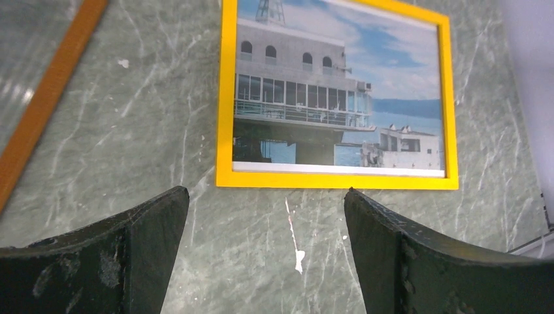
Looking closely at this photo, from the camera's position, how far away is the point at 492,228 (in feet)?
1.845

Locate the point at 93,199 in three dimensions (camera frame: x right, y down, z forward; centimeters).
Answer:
(-21.9, 4.9, 33.4)

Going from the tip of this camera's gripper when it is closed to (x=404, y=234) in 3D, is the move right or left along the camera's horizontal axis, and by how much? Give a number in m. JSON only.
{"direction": "right", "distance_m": 0.045}

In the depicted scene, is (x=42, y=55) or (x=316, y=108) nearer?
(x=42, y=55)

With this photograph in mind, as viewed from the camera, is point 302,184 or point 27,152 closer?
point 27,152

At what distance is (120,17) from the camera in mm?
362

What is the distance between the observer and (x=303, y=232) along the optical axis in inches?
16.62

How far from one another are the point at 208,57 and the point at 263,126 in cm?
12.5

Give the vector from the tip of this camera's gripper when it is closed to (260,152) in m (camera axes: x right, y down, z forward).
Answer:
(-0.016, -0.027, 0.253)

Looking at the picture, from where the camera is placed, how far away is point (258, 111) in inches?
16.04

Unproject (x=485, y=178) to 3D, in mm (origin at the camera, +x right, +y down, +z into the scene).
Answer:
(427, 40, 569)

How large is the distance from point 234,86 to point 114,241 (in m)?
0.340

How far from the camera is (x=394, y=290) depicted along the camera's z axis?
0.086m

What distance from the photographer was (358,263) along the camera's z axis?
0.122 m

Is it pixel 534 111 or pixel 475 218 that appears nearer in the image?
pixel 475 218

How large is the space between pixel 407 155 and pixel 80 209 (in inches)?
19.37

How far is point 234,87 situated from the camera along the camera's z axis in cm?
39.7

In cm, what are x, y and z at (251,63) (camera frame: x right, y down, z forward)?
(-3.5, -13.8, 41.0)

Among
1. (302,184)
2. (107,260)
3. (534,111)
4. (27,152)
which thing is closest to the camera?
(107,260)

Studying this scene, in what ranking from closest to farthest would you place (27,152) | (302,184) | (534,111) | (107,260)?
1. (107,260)
2. (27,152)
3. (302,184)
4. (534,111)

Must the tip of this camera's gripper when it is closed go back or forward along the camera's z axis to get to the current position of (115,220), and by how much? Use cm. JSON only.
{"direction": "back", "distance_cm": 5.3}

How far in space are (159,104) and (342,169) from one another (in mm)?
281

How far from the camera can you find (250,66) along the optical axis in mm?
409

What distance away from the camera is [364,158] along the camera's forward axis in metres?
0.460

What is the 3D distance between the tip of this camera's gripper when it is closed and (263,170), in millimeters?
252

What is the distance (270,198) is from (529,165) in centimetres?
61.2

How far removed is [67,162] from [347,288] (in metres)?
0.423
